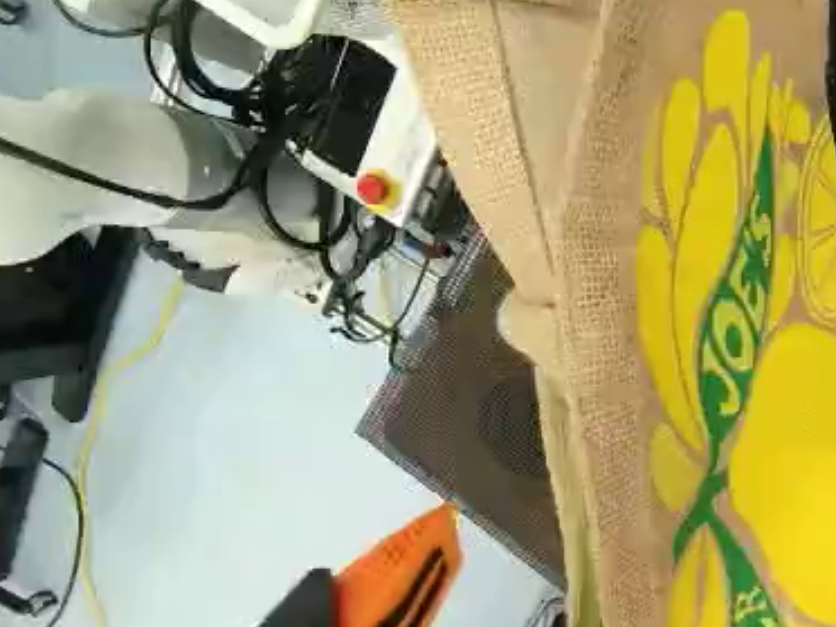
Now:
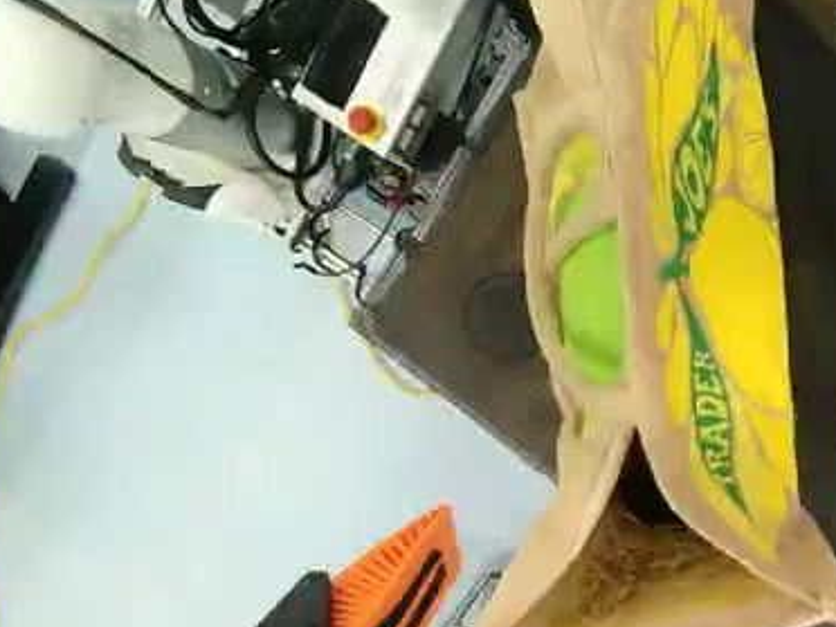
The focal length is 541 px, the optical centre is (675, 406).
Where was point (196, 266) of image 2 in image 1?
[261, 307]
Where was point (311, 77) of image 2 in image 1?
[321, 140]
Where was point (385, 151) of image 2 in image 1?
[402, 219]
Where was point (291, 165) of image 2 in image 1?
[312, 232]
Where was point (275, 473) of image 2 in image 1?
[343, 507]
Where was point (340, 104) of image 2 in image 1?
[351, 171]
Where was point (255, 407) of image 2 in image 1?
[321, 444]
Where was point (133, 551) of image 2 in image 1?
[221, 576]
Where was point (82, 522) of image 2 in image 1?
[175, 548]
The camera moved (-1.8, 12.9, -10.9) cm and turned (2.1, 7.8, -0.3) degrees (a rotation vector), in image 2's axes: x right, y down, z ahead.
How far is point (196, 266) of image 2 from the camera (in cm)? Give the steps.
Match in image 1: (261, 307)
Lens distortion: too large to triangulate
Depth by eye ≈ 119.2 cm
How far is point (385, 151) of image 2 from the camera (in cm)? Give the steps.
Match in image 1: (402, 219)
Lens distortion: small
Without the rotation = (402, 219) rotated by (-2.1, -7.8, 0.3) degrees = (307, 225)
Parallax in x = 307 - 385 = -78 px
Pixels from centre = 307 - 675 = -368 px
Depth = (focal length * move right - pixels from centre * move ahead) / parallax = (541 * (-1.8) - (-368) * (-10.9)) / (-78) = (-973.8 - 4011.2) / (-78) = -4985 / (-78) = 63.9 cm
